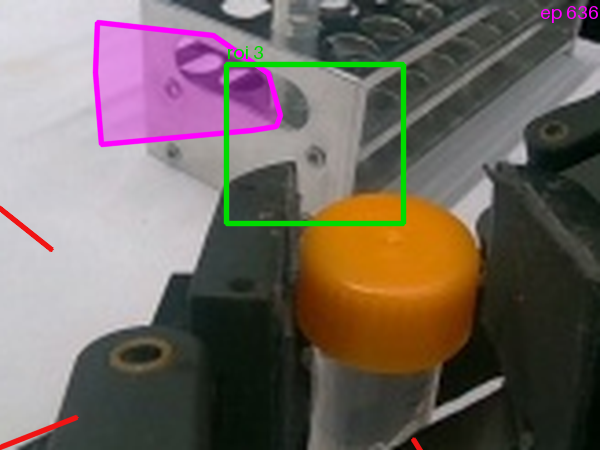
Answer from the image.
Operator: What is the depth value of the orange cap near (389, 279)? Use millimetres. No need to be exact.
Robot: 90
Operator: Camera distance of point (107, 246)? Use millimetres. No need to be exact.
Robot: 297
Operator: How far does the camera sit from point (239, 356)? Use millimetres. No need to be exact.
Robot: 76
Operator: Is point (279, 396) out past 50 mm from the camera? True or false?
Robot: True
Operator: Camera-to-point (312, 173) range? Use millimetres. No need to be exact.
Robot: 293
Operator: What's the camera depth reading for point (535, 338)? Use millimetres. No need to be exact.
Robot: 85
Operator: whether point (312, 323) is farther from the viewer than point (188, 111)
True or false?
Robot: False
